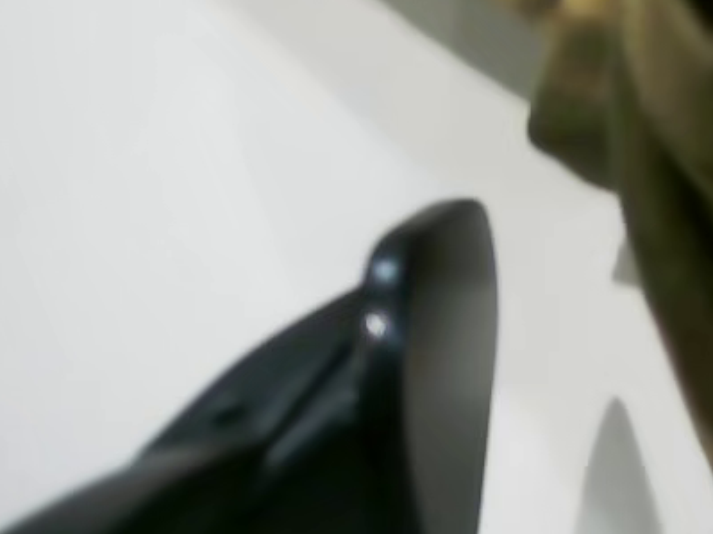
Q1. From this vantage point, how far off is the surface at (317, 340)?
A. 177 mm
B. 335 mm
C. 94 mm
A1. C. 94 mm

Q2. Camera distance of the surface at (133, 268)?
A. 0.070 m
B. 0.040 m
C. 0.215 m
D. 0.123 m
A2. C. 0.215 m

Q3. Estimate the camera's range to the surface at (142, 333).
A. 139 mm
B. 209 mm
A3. B. 209 mm

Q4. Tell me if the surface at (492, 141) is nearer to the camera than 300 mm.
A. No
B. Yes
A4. B. Yes

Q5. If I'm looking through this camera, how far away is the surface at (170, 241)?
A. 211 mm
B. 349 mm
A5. A. 211 mm

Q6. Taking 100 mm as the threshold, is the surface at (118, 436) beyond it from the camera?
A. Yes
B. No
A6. A. Yes

